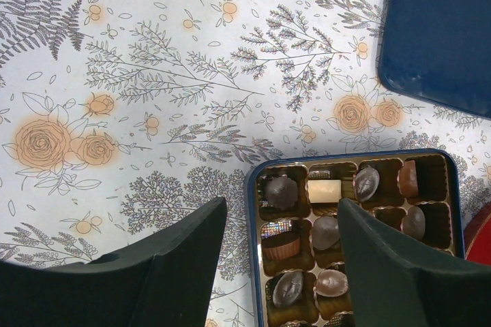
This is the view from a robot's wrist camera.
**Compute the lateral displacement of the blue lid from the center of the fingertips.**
197 millimetres right

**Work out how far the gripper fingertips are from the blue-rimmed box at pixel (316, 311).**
153 millimetres

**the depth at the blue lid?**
326 millimetres

